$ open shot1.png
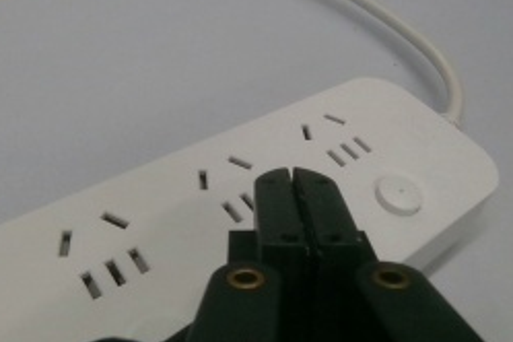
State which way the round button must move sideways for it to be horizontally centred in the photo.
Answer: Left
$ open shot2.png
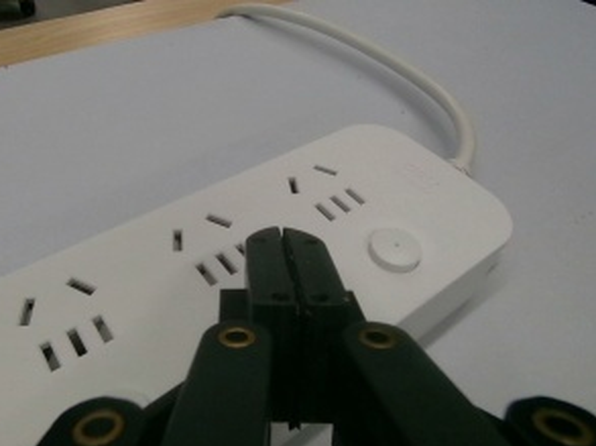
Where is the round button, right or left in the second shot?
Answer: Right
